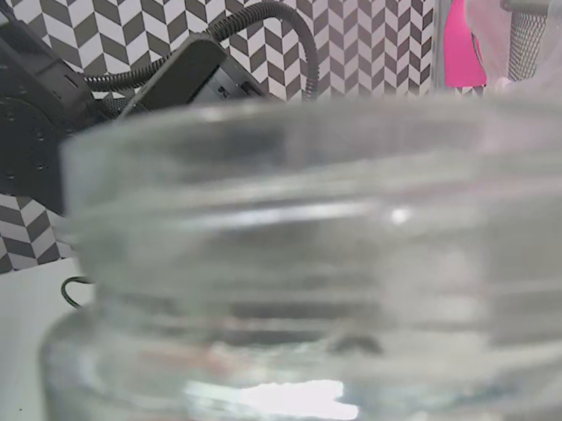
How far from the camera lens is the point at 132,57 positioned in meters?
0.658

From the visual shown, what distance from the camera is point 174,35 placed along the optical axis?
670mm

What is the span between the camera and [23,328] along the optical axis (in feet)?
1.622

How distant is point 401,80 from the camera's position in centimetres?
84.2

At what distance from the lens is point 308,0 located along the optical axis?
0.731 m

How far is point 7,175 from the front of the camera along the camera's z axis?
27.8 centimetres

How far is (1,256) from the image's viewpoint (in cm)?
65.7

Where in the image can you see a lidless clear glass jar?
(389, 272)
